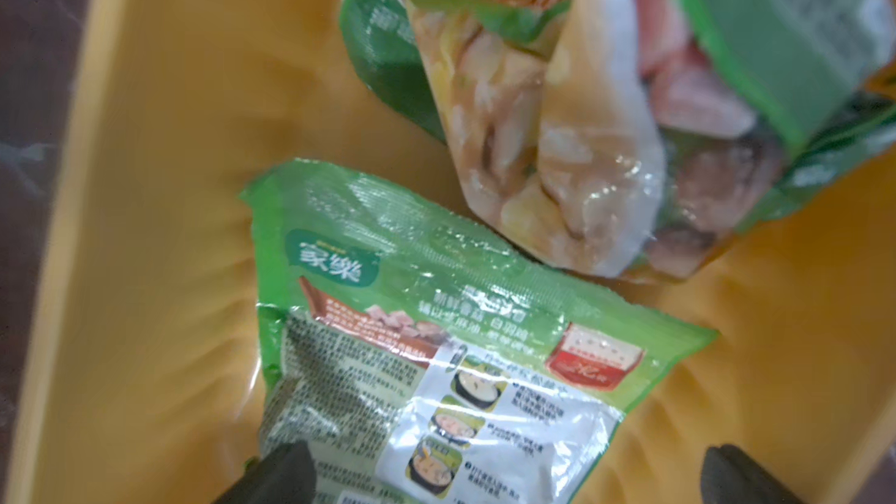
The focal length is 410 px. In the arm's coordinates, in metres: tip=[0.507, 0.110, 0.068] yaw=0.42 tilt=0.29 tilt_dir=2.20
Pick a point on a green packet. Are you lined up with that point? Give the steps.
Green packet: at (458, 371)
Going straight down, the gripper lands at: (513, 382)
Error right in the picture: about -0.017 m
Error up in the picture: about 0.003 m
Picture right, in the arm's axes = (cos(yaw), sin(yaw)) = (cos(0.42), sin(0.42)) = (0.913, 0.408)
Picture up, in the arm's axes = (-sin(yaw), cos(yaw)) = (-0.408, 0.913)
Move = error right * picture right + error up * picture up = -0.017 * (0.913, 0.408) + 0.003 * (-0.408, 0.913) = (-0.017, -0.004) m
Goal = tip + move = (0.507, 0.110) + (-0.017, -0.004) = (0.490, 0.106) m
Distance to move = sqrt((-0.017)^2 + (-0.004)^2) = 0.017 m
Lined up (within 0.02 m)? 0.017 < 0.02, so yes
